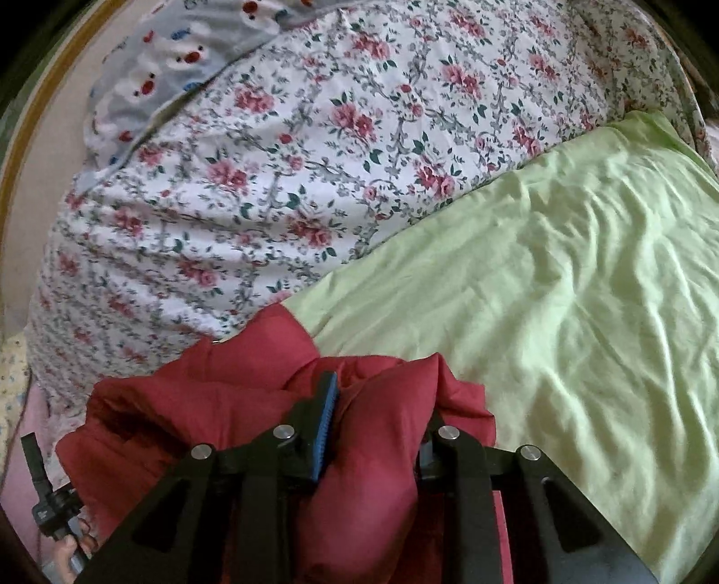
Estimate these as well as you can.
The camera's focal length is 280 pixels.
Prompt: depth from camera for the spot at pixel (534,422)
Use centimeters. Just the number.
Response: 13.2

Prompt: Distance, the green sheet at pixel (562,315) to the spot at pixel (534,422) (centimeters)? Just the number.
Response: 8.0

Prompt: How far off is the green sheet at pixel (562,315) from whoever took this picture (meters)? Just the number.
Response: 0.160

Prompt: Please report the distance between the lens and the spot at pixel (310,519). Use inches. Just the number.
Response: 2.4

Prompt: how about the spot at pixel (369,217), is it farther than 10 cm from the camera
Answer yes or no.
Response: Yes

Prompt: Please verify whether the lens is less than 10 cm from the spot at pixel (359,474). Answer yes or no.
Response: Yes

